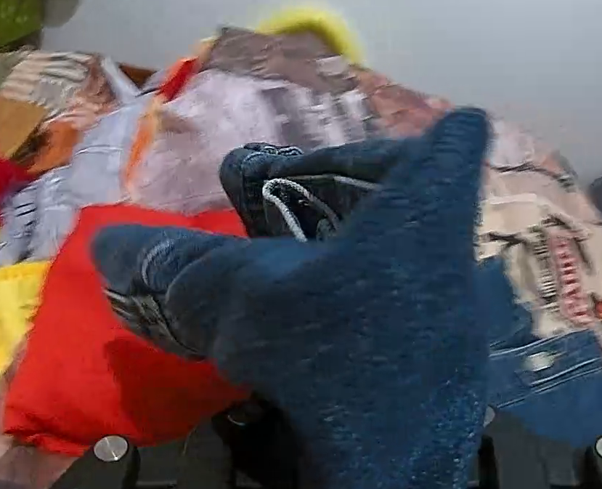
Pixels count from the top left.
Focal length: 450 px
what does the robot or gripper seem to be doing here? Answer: it looks like it's picking up a piece of clothing from a pile.
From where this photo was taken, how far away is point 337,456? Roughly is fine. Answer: 6 cm
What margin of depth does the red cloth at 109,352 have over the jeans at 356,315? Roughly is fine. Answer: 23 cm
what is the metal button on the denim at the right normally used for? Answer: it's normally used to fasten the garment closed.
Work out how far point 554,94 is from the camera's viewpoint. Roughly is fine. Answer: 128 cm
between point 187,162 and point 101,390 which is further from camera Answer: Point 187,162
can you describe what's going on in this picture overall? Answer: a piece of dark blue fabric is bunched up right in front of the camera, with dark gripper parts along the bottom edge. behind it is a messy pile of cloth in lots of colors and patterns, against a plain pale wall.
